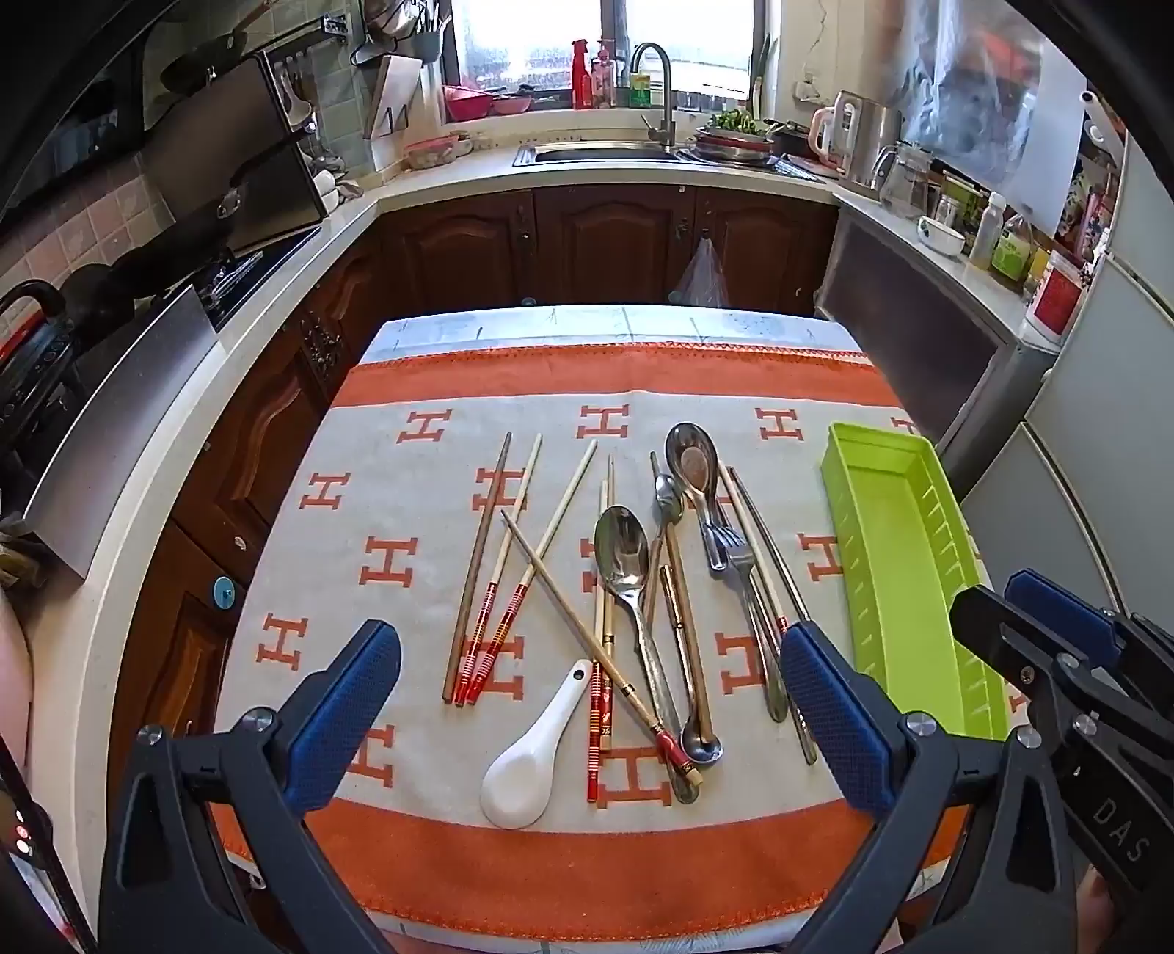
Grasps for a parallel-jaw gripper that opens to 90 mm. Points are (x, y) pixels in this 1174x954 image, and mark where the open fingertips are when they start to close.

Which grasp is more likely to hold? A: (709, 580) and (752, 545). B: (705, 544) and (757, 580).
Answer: A

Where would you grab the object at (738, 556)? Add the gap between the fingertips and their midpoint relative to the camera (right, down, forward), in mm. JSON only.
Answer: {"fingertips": [[688, 562], [766, 556]], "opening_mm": 62, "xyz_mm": [105, 44, 318]}

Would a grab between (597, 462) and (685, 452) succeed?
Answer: No

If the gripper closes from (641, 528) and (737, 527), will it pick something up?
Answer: No

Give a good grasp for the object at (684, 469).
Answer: [[640, 483], [729, 476]]

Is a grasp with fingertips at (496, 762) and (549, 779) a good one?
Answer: No

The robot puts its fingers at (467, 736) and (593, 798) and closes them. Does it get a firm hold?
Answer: Yes

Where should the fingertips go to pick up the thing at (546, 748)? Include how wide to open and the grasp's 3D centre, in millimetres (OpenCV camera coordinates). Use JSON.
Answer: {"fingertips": [[481, 749], [573, 784]], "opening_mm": 59, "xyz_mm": [-35, 159, 233]}

